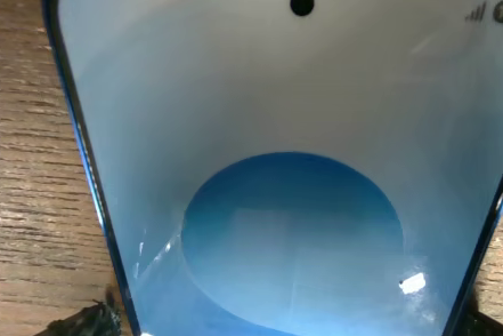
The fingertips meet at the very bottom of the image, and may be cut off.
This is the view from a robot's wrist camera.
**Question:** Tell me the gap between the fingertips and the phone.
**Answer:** about 5.7 cm

